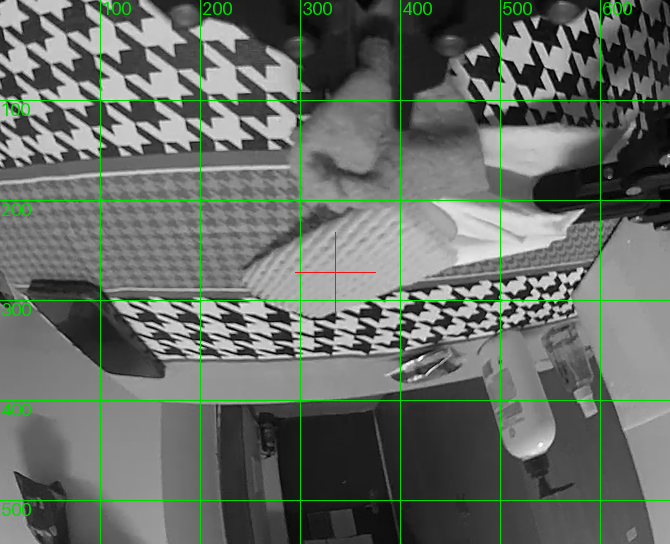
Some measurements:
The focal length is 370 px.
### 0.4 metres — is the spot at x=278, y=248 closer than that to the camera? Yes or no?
yes

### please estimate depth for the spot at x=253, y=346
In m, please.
Roughly 0.325 metres from the viewpoint.

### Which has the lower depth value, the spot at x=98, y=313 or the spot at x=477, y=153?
The spot at x=477, y=153, it seems.

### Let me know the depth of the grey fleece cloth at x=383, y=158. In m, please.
0.113 metres.

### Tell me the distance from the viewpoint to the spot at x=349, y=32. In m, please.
0.073 metres from the camera.

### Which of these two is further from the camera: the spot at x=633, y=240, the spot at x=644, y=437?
That's the spot at x=644, y=437.

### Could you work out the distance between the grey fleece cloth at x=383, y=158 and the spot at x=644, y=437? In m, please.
My estimate is 1.792 metres.

